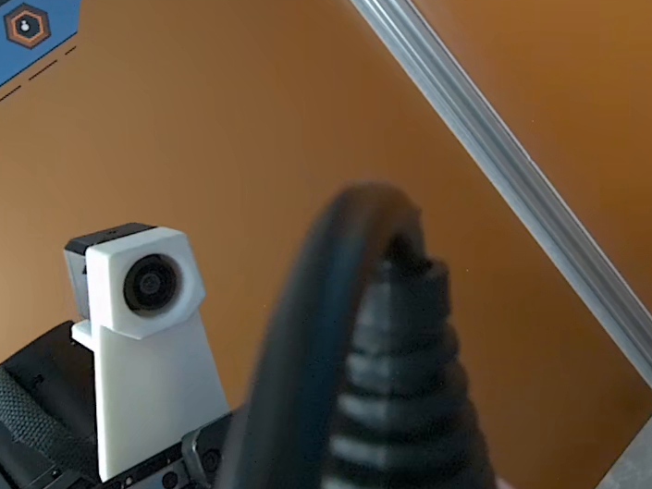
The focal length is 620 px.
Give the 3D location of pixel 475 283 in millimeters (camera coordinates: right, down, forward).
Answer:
(190, 44, 759)

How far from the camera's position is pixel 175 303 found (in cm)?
24.1

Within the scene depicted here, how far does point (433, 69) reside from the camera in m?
0.748

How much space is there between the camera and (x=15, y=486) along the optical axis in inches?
11.42

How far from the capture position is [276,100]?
740mm

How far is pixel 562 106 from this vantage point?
62.8cm

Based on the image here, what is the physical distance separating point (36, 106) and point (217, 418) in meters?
0.553

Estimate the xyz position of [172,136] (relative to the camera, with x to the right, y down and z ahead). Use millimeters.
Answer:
(-167, -115, 720)

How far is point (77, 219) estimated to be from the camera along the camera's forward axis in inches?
27.60

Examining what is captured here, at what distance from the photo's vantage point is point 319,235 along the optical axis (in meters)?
0.060

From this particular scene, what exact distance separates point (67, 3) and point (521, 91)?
0.508 meters

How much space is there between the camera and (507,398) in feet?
2.473

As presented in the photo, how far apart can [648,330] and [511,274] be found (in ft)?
0.622

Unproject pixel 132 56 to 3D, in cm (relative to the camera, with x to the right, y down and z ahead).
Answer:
(-21.0, -19.7, 71.9)

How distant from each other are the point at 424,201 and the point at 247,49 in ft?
0.886

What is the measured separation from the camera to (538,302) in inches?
30.32
